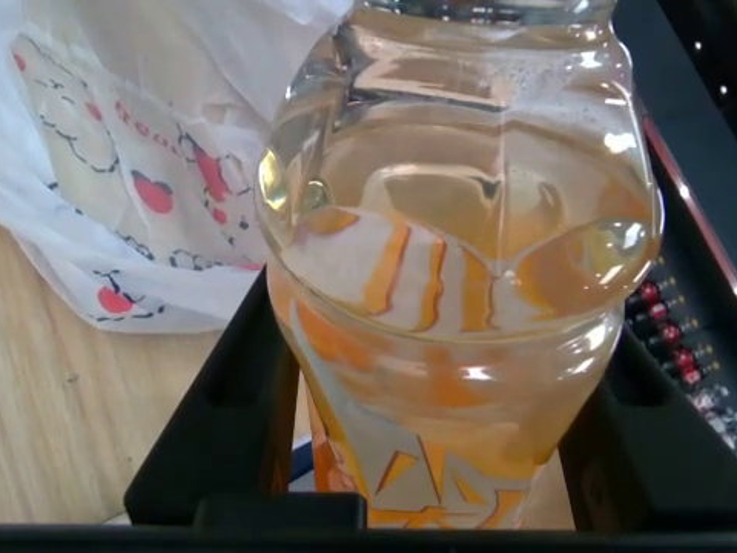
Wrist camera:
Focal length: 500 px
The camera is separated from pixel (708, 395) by 1699 millimetres.
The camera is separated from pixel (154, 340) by 259 millimetres.
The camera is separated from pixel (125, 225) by 287 millimetres.
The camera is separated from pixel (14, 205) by 190 millimetres.
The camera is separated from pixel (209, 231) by 355 millimetres.
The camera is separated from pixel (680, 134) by 1802 millimetres.
